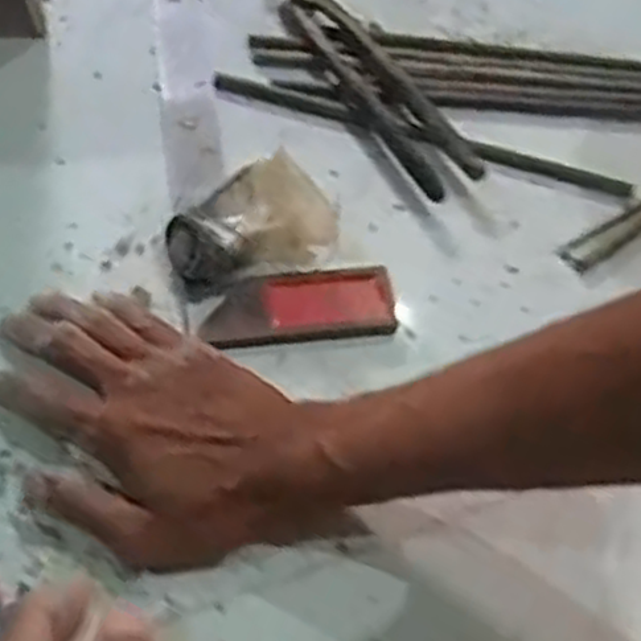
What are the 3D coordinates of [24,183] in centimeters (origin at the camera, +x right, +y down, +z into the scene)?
(-19.1, -8.9, 59.0)

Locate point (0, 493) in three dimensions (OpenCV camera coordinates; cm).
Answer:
(-17.0, 9.1, 49.7)

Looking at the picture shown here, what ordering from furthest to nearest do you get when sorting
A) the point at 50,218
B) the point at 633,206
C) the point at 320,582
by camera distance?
the point at 633,206
the point at 50,218
the point at 320,582

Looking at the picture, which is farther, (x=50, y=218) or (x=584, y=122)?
(x=584, y=122)

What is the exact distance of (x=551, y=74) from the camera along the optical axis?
692 millimetres

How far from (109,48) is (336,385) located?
0.30 m

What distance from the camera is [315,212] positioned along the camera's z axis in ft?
1.83

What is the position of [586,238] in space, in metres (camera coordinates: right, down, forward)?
(0.173, -0.055, 0.626)

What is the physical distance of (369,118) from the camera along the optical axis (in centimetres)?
64.5

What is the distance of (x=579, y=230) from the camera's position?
0.64 m

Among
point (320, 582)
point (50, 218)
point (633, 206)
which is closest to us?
point (320, 582)

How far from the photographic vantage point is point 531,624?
512 millimetres

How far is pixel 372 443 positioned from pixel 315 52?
13.17 inches

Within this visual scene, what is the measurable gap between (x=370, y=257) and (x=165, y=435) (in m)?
0.19

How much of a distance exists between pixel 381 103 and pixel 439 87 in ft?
0.16

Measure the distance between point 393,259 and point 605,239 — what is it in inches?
5.55

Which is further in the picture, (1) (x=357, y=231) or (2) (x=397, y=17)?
(2) (x=397, y=17)

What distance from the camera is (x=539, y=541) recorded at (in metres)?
0.53

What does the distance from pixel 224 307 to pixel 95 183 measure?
0.13m

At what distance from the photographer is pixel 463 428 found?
1.406 feet

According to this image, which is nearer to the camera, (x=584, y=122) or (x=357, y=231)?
(x=357, y=231)

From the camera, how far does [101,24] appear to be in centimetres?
65.8

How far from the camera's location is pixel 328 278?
22.55 inches
